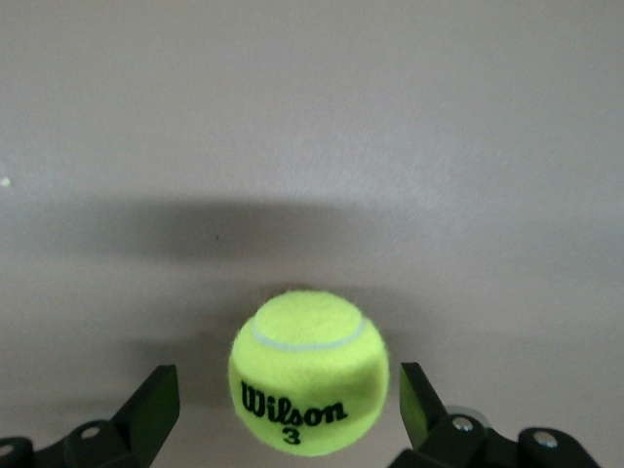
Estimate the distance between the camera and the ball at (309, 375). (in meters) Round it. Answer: 0.14 m from the camera.
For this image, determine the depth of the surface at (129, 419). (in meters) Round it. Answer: Roughly 0.11 m from the viewpoint.
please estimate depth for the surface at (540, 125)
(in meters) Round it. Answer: Its depth is about 0.19 m.
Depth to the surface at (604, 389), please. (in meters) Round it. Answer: Close to 0.20 m.
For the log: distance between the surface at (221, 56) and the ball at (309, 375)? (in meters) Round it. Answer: I'd say 0.15 m.
